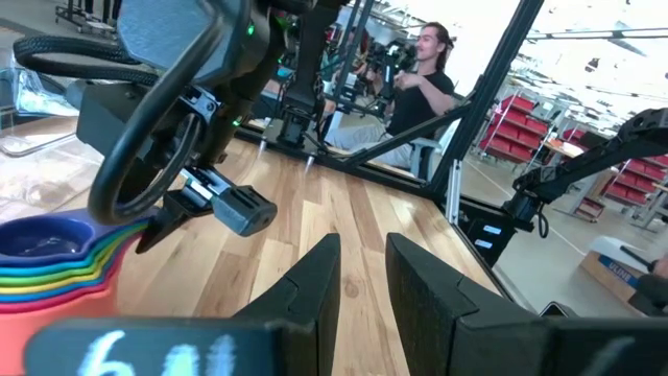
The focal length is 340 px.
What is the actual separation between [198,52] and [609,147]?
751mm

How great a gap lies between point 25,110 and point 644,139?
0.953 meters

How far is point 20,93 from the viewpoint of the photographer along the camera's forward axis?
434 millimetres

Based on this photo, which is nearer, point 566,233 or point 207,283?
point 207,283

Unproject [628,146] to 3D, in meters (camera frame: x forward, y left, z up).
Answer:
(0.595, -0.521, 0.079)

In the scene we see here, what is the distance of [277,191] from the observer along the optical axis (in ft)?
1.844

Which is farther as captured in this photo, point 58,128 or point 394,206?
point 394,206

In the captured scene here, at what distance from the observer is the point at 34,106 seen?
455 mm

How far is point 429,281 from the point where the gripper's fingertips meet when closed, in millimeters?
38

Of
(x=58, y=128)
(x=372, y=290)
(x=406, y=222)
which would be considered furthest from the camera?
(x=406, y=222)

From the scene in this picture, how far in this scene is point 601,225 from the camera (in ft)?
14.247

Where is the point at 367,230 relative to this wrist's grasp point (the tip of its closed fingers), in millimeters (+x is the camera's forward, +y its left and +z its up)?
(438, -41, -44)

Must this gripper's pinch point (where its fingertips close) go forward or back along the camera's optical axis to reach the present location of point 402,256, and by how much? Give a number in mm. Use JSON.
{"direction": "back", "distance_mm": 22}

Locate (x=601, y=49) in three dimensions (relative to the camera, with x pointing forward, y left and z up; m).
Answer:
(3.865, -3.067, 1.636)

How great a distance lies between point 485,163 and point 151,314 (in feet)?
15.432

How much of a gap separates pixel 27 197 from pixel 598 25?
5.151 meters

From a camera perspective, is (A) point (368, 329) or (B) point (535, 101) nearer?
(A) point (368, 329)

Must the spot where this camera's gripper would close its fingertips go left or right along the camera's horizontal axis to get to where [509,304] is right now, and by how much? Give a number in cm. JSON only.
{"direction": "right", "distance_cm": 2.3}

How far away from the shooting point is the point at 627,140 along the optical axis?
591mm

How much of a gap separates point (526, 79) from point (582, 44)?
2.195 ft

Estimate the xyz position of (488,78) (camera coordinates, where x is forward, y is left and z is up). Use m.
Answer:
(0.691, -0.313, 0.231)

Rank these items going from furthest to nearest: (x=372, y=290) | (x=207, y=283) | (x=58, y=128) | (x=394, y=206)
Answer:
(x=394, y=206), (x=58, y=128), (x=372, y=290), (x=207, y=283)

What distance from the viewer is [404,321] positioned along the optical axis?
87 mm

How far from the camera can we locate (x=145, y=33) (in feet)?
0.499

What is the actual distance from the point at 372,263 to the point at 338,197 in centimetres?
19.4

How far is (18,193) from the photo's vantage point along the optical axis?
0.340 meters

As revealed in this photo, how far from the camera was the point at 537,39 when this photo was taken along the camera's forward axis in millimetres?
4009
